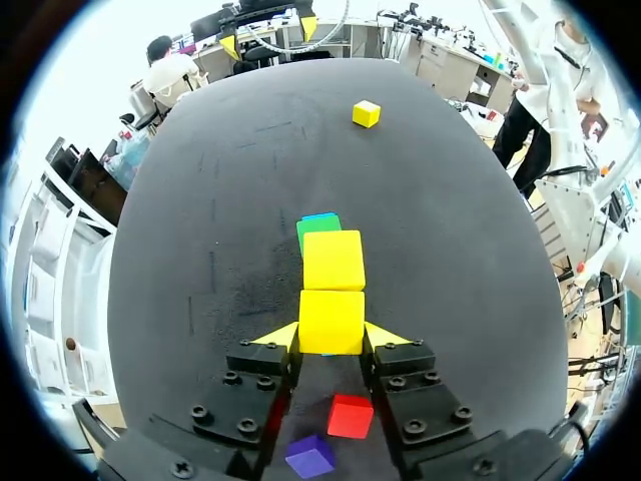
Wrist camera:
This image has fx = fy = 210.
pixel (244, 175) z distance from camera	247 millimetres
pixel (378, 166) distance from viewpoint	251 millimetres
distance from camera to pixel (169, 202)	234 millimetres
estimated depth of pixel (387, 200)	229 millimetres
